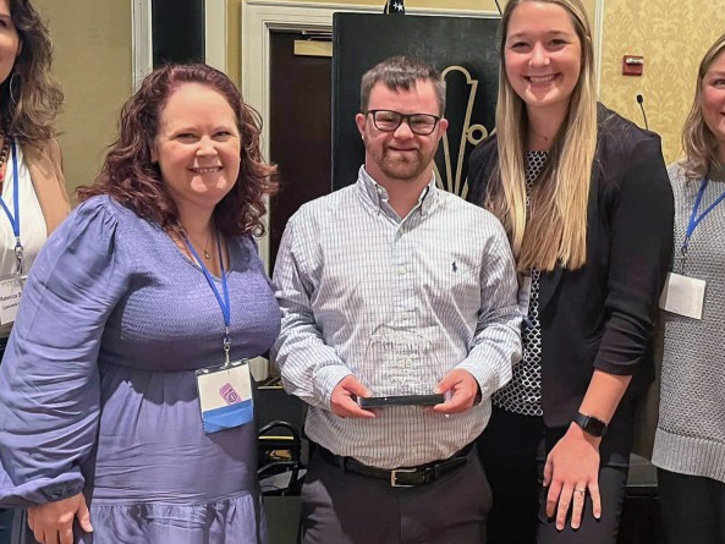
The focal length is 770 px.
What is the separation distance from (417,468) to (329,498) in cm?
17

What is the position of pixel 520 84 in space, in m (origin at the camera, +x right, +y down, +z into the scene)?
(0.30, -0.35, 1.44)

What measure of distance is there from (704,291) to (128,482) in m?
1.08

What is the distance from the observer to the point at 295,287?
1.41 m

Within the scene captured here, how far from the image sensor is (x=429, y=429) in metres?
1.34

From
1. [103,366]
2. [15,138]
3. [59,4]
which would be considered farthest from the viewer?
[59,4]

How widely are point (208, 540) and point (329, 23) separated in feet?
11.1

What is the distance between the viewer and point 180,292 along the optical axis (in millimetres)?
1205

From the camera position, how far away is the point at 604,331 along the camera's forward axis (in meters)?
1.41

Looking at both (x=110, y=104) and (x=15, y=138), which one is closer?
(x=15, y=138)

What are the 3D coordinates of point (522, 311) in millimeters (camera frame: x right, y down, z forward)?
(308, 75, 1471)

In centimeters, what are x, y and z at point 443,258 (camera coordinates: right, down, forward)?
(14, -2, 137)

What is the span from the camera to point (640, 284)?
1.38 metres

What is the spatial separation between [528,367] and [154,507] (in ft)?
2.39

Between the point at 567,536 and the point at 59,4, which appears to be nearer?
the point at 567,536

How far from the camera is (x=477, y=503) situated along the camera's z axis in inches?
55.1

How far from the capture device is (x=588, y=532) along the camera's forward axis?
1416mm

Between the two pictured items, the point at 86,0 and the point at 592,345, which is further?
the point at 86,0

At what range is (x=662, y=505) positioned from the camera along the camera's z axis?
153 centimetres

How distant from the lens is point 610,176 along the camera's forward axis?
141 centimetres

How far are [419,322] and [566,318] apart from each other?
293 millimetres

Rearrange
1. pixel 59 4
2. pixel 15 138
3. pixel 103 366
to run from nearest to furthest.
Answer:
1. pixel 103 366
2. pixel 15 138
3. pixel 59 4

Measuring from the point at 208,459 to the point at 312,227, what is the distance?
0.45m
